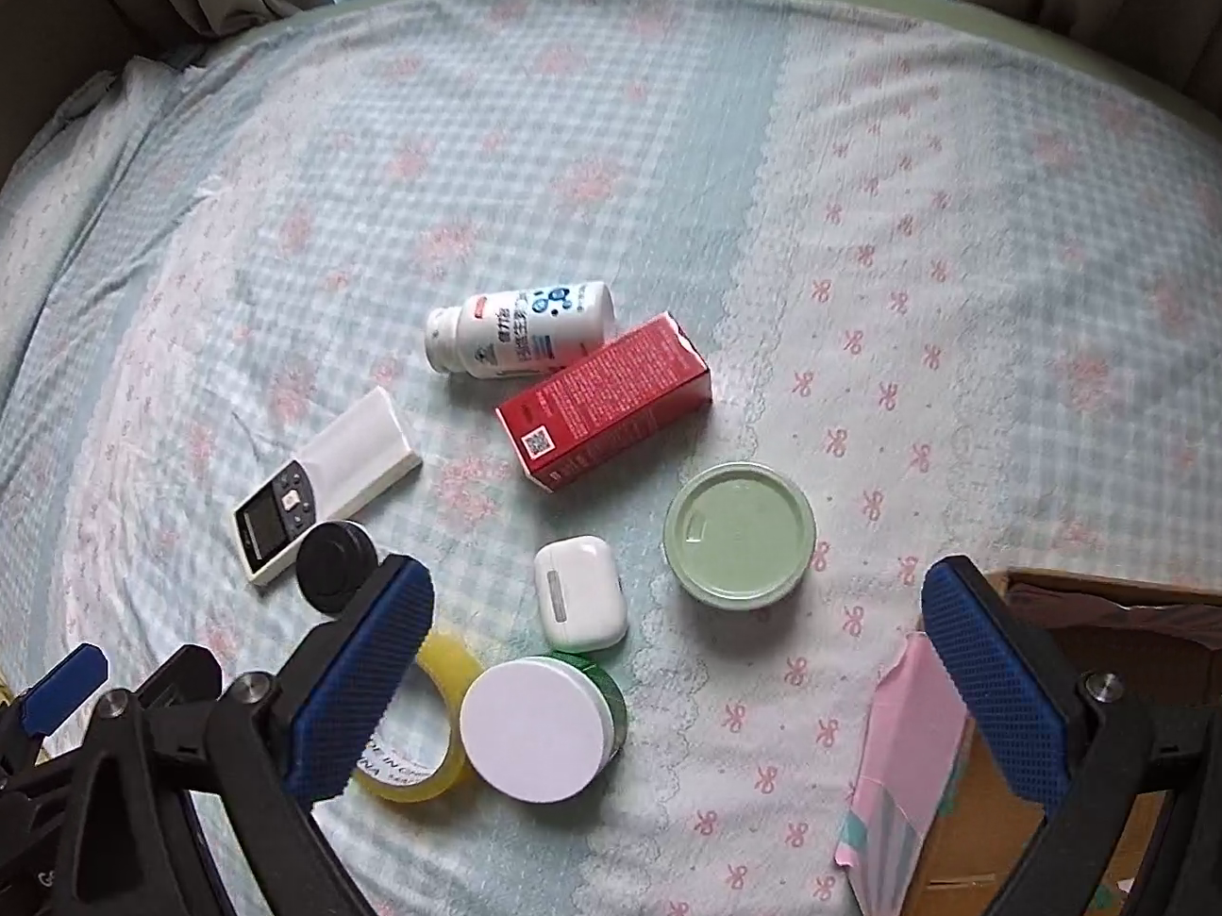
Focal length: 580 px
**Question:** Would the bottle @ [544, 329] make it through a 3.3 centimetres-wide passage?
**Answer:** No

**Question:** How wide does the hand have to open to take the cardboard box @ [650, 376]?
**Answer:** 5.0 centimetres

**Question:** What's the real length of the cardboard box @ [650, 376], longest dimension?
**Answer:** 10.4 centimetres

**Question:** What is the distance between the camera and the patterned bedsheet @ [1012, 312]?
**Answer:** 32.0 centimetres

